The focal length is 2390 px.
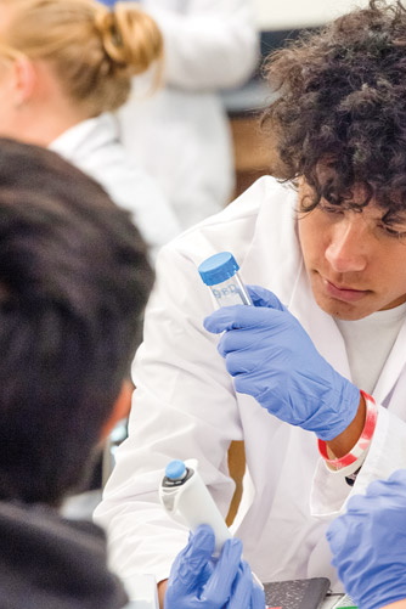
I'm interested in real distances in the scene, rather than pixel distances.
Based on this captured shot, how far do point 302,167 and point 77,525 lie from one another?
1.56 metres

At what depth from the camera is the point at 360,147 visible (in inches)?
110

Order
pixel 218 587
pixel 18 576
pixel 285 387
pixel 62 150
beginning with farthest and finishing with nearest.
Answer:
pixel 62 150 → pixel 285 387 → pixel 218 587 → pixel 18 576

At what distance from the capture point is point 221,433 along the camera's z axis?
10.1 feet

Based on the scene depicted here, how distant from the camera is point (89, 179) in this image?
60.7 inches

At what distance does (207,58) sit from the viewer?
6.28 m

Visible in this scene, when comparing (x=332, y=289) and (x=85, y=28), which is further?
(x=85, y=28)

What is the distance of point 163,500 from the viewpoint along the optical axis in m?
2.38

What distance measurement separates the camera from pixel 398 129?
281 centimetres

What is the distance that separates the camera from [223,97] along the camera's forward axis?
7.99m

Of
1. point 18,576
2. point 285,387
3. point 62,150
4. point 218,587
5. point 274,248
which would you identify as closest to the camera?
point 18,576

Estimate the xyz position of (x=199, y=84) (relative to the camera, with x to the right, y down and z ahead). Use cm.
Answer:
(-1, -59, 647)

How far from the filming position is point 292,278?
3.20m

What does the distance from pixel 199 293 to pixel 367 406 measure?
363 mm

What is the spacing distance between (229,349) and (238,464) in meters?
0.63

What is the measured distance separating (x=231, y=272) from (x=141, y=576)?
0.45 m

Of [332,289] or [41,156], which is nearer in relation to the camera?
[41,156]

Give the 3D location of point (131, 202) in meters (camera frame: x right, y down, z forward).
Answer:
(-0.13, -0.19, 4.46)

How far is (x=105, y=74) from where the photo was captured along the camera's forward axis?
4.57 m

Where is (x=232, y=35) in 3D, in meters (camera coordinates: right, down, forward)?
(0.08, -0.71, 6.35)

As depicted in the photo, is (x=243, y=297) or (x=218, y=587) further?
(x=243, y=297)

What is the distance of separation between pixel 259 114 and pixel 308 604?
0.96m

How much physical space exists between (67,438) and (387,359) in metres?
1.77
